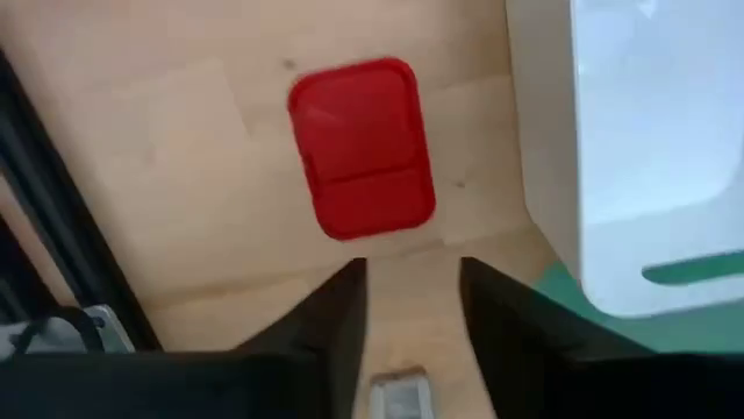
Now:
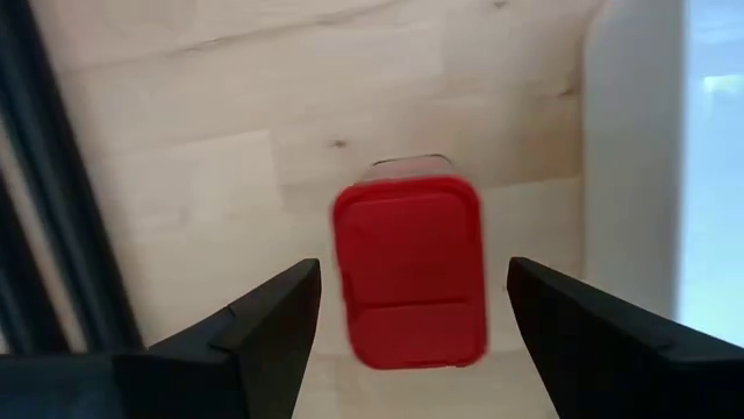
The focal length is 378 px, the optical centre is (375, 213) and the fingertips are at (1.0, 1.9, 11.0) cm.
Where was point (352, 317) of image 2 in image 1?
[317, 195]
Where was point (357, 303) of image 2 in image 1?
[320, 180]
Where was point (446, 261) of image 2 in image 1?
[392, 131]
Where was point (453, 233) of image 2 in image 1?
[395, 105]
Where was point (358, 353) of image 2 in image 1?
[326, 228]
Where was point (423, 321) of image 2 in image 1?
[378, 189]
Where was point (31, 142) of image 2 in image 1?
out of view
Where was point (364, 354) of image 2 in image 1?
[331, 227]
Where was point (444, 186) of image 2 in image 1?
[384, 64]
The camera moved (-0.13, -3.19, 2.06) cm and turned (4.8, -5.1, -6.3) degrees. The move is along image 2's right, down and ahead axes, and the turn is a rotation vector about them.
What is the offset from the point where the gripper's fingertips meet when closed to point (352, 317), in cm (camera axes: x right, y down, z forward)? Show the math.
Same point in image 1: (317, 195)
Lens distortion: small
Without the rotation = (317, 195) rotated by (-4.8, 5.1, 6.3) degrees = (352, 222)
Shift in y = 222 − 317 = -95 px
Pixels from centre = 222 − 213 = 9 px
Depth = (focal length × move down − pixels from centre × move ahead) / shift = (378 × (-3.19) − 9 × 2.06) / (-95) = (-1205.82 − 18.54) / (-95) = -1224.36 / (-95) = 12.9 cm
Right of the camera = (x − centre x) × depth / focal length = (352 − 375) × 12.9 / 378 = -0.8 cm
Down from the camera = (y − centre y) × depth / focal length = (317 − 213) × 12.9 / 378 = 3.5 cm
From the fingertips = (right, down, depth) − fingertips = (-0.8, 3.5, 12.9) − (1.0, 1.9, 11.0) = (-1.8, 1.6, 1.9) cm
Between the fingers? no
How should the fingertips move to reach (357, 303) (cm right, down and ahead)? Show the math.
Same point in image 1: (320, 180)
Lens distortion: small
Without the rotation = (320, 180) rotated by (-4.8, 5.1, 6.3) degrees = (356, 208)
Shift in y = 208 − 303 = -95 px
Pixels from centre = 208 − 213 = -5 px
Depth = (focal length × move down − pixels from centre × move ahead) / shift = (378 × (-3.19) − (-5) × 2.06) / (-95) = (-1205.82 − (-10.3)) / (-95) = -1195.52 / (-95) = 12.6 cm
Right of the camera = (x − centre x) × depth / focal length = (357 − 375) × 12.6 / 378 = -0.6 cm
Down from the camera = (y − centre y) × depth / focal length = (303 − 213) × 12.6 / 378 = 3.0 cm
From the fingertips = (right, down, depth) − fingertips = (-0.6, 3.0, 12.6) − (1.0, 1.9, 11.0) = (-1.6, 1.1, 1.6) cm
Between the fingers? maybe
